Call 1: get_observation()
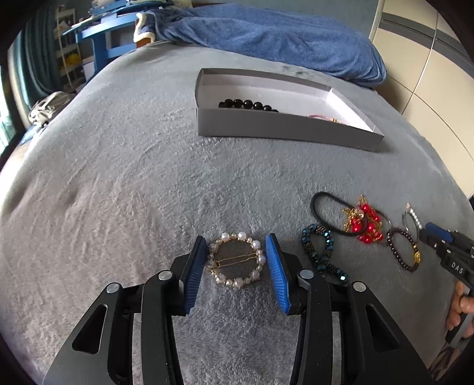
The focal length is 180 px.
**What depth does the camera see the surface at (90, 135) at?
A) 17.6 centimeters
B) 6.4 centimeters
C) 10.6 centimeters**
A) 17.6 centimeters

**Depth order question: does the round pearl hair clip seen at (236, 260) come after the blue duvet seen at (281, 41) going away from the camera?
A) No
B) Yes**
A) No

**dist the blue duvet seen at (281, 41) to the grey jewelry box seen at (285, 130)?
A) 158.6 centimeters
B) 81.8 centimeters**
B) 81.8 centimeters

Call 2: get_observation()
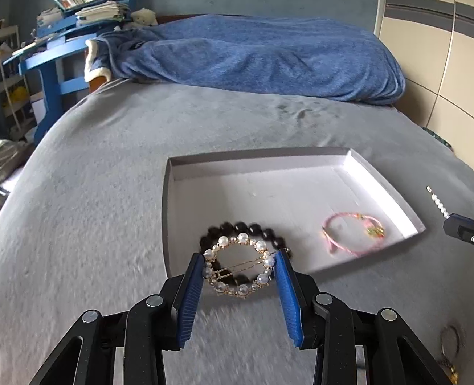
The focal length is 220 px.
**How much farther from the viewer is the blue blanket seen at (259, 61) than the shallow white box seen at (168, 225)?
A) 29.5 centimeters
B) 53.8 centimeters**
B) 53.8 centimeters

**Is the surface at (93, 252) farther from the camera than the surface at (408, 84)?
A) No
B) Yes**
A) No

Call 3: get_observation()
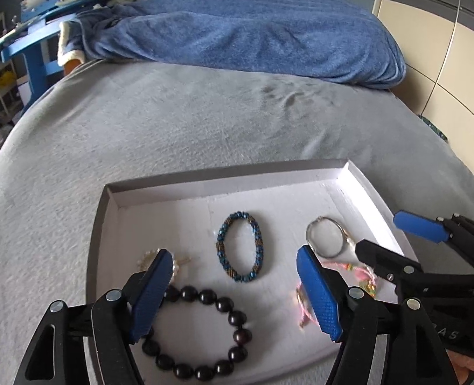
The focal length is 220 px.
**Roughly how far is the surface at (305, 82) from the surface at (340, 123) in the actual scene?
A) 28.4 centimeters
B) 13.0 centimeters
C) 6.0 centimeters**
A) 28.4 centimeters

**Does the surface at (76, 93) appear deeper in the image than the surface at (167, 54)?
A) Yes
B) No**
B) No

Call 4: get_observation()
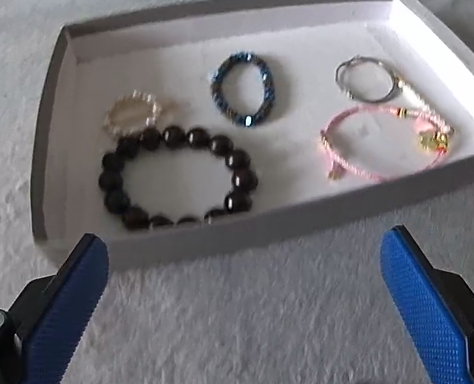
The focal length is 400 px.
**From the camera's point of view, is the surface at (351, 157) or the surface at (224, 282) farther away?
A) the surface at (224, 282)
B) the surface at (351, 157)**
B) the surface at (351, 157)

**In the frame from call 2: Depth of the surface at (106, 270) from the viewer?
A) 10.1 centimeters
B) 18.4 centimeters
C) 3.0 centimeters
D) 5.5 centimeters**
B) 18.4 centimeters

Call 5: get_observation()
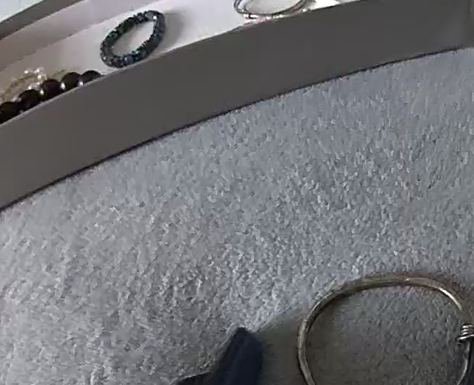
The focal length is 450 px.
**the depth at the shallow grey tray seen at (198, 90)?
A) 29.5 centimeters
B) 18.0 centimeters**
B) 18.0 centimeters

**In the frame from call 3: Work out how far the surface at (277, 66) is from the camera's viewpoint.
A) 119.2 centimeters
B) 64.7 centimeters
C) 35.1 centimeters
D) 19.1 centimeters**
B) 64.7 centimeters

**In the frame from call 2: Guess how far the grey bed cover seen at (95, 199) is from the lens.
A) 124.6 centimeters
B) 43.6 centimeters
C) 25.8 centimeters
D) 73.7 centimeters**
C) 25.8 centimeters

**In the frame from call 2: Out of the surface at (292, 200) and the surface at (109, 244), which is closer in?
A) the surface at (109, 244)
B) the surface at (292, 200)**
A) the surface at (109, 244)

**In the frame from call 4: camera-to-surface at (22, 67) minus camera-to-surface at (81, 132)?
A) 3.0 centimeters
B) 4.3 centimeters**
B) 4.3 centimeters

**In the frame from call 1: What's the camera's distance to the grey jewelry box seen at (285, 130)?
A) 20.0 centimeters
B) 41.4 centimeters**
A) 20.0 centimeters

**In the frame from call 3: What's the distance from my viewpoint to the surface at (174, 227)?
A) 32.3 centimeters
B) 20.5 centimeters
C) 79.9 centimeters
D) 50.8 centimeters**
B) 20.5 centimeters

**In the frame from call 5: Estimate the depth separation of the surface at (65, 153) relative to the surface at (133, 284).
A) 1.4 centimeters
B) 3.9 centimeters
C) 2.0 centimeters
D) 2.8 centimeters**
B) 3.9 centimeters

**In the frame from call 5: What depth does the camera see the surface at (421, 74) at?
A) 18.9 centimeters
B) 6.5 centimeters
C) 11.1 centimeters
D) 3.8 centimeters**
A) 18.9 centimeters

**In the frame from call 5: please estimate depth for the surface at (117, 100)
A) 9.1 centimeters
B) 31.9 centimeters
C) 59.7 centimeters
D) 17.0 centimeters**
D) 17.0 centimeters

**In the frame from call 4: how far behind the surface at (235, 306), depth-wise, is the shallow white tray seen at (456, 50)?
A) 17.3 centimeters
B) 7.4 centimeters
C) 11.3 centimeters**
B) 7.4 centimeters

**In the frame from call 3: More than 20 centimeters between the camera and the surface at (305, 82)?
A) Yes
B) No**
A) Yes

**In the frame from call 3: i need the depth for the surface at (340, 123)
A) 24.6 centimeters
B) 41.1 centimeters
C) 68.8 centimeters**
B) 41.1 centimeters

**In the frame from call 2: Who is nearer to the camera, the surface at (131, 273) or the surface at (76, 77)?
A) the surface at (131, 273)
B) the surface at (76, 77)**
A) the surface at (131, 273)

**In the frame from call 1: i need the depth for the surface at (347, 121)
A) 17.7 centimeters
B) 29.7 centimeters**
B) 29.7 centimeters

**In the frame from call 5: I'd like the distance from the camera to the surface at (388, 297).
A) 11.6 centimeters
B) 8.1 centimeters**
A) 11.6 centimeters

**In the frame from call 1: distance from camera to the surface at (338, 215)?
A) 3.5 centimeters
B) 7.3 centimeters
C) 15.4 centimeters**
C) 15.4 centimeters

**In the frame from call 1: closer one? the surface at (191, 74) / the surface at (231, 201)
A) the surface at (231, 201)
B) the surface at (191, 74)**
A) the surface at (231, 201)

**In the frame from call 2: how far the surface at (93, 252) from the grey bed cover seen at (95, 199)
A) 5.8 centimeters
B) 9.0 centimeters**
B) 9.0 centimeters

